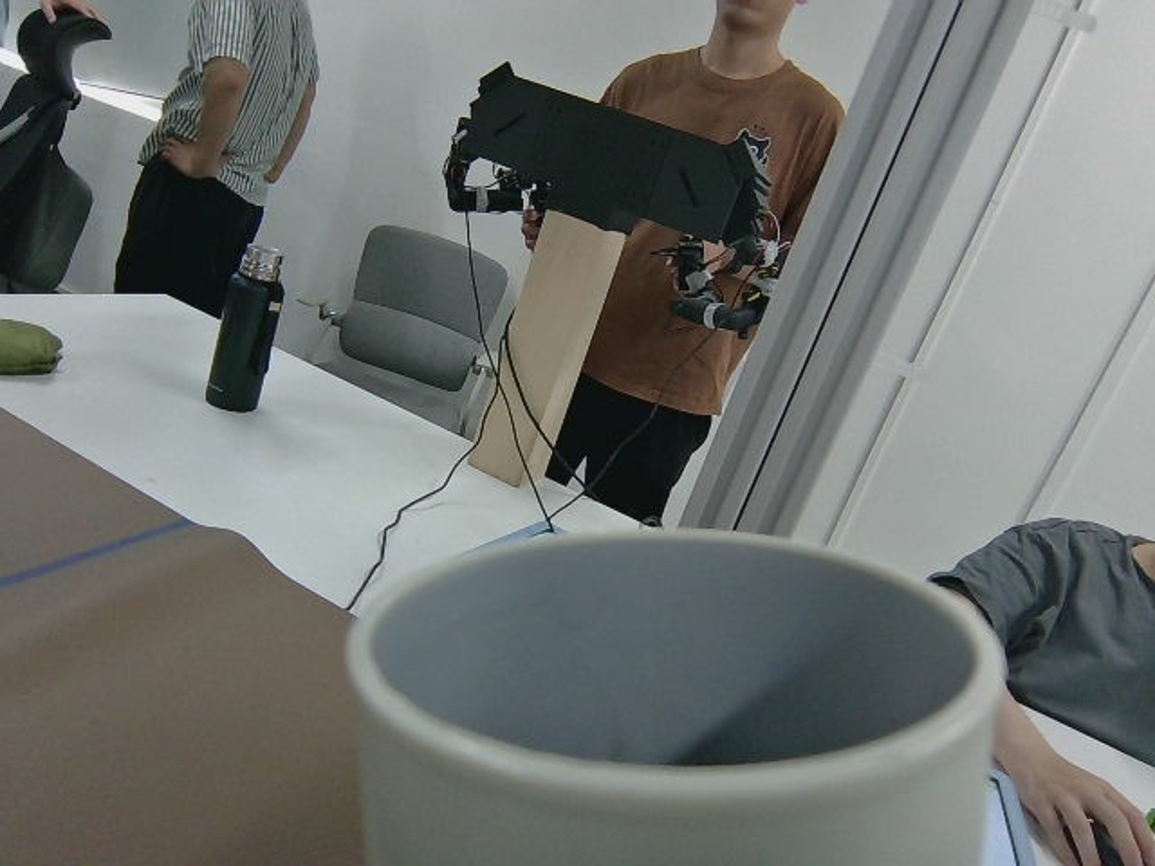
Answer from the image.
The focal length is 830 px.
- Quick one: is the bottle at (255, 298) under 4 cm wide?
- No.
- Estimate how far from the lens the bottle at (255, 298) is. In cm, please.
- 110 cm or so.
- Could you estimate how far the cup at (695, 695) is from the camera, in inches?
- Its depth is about 6 in.
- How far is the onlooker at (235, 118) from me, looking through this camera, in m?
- Somewhere near 1.92 m.
